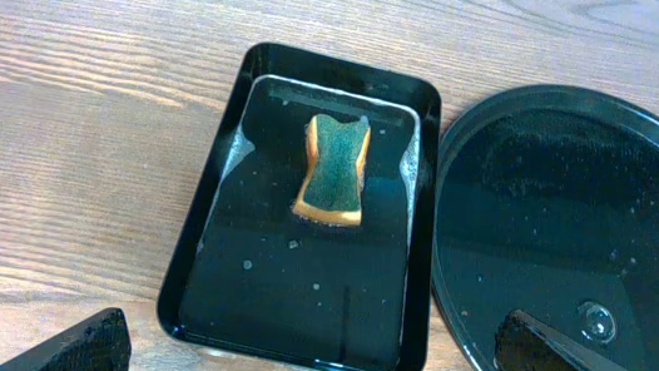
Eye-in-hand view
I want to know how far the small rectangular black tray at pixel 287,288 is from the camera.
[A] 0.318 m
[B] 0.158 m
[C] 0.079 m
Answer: A
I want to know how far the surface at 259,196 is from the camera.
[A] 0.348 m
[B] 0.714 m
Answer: A
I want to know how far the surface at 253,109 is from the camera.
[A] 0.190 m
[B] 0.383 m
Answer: B
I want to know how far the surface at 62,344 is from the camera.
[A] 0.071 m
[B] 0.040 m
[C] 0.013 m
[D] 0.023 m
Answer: A
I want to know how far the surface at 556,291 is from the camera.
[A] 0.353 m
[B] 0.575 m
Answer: A
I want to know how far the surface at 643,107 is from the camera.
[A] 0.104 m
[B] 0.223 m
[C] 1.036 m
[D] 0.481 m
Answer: D
